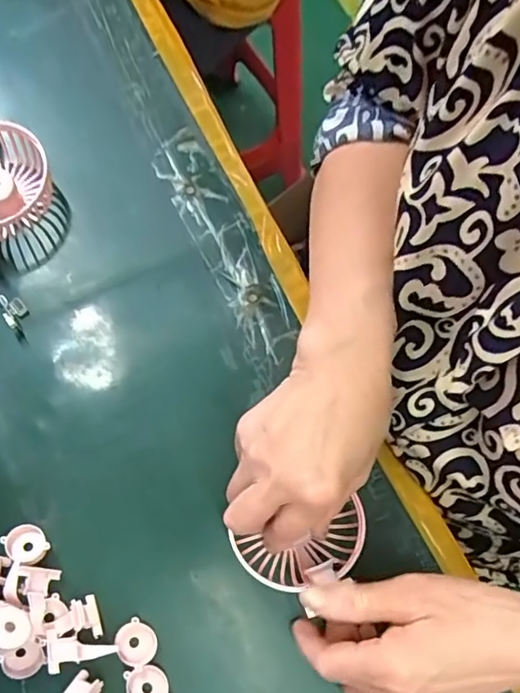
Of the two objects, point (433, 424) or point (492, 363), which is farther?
point (433, 424)

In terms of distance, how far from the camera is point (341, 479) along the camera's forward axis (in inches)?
11.76

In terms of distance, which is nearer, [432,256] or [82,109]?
[432,256]

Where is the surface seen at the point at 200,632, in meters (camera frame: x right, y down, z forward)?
(-0.040, 0.202, 0.338)

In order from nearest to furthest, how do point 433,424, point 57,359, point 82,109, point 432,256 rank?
point 432,256 < point 433,424 < point 57,359 < point 82,109

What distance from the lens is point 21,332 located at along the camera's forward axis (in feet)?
1.35

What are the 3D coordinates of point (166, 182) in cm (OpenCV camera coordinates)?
(-8.2, -12.5, 47.4)

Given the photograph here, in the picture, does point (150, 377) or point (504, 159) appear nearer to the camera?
point (504, 159)

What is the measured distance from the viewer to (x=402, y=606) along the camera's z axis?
0.29 m

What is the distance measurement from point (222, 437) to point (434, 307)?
165mm

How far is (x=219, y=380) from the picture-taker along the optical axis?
0.42 m

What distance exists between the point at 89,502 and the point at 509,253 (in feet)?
0.96

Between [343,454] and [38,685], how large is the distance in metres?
0.26

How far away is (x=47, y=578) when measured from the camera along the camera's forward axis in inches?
13.04

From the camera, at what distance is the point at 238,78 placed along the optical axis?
1388 mm

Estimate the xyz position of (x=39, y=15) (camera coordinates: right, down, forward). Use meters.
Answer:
(-0.198, -0.276, 0.520)

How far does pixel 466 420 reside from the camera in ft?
1.11

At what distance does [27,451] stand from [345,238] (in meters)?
0.26

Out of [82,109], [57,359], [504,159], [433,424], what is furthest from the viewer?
[82,109]

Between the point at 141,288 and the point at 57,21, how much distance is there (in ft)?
0.83

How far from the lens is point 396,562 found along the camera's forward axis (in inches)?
14.83

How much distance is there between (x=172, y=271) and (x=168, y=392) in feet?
0.33

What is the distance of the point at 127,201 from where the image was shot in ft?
1.52
